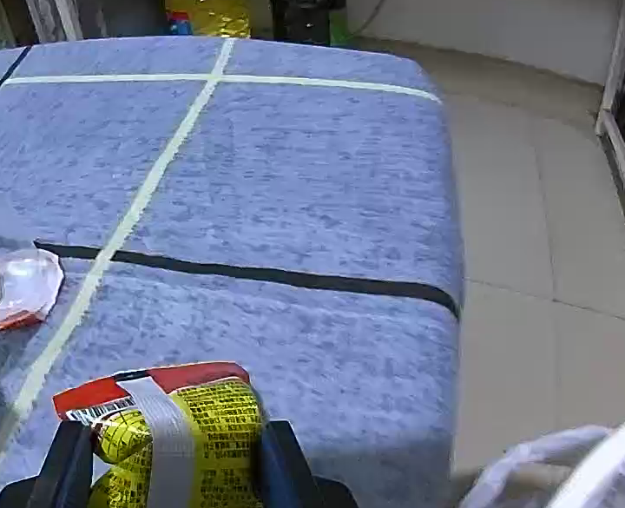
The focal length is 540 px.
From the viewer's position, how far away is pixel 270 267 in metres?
0.205

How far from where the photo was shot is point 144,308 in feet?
0.621

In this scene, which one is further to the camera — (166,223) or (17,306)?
(166,223)

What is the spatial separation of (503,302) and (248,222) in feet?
2.044

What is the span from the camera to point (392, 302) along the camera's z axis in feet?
0.631

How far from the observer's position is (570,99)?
1.093 metres

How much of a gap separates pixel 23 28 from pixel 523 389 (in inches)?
43.48

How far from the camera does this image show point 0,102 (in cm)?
31.2

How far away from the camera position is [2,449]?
145mm

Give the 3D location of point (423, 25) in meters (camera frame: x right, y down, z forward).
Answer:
(0.264, -0.492, 1.082)

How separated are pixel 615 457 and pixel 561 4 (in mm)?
1077

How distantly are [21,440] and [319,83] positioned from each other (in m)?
0.248

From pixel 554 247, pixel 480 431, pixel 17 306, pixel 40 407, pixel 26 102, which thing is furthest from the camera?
pixel 554 247

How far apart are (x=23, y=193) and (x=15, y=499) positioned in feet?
0.668

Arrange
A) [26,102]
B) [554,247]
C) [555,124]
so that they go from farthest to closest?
[555,124]
[554,247]
[26,102]

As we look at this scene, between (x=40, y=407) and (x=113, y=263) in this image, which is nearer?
(x=40, y=407)

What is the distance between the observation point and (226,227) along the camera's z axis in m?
0.220

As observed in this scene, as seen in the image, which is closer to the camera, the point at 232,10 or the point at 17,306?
the point at 17,306

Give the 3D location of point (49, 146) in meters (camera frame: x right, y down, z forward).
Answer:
(-0.142, -0.063, 0.268)

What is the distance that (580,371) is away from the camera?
67.5 centimetres

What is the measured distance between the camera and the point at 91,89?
0.314 metres

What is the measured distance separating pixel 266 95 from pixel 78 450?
0.243 meters

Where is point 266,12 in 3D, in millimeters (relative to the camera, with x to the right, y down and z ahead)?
(-73, -510, 1052)
